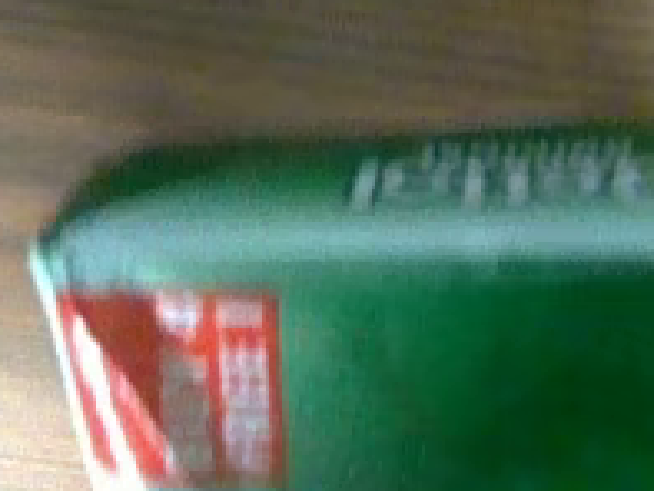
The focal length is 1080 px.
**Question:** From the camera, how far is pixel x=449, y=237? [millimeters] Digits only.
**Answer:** 57

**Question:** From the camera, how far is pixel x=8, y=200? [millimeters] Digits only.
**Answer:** 139

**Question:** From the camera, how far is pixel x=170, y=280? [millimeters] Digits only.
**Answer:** 59

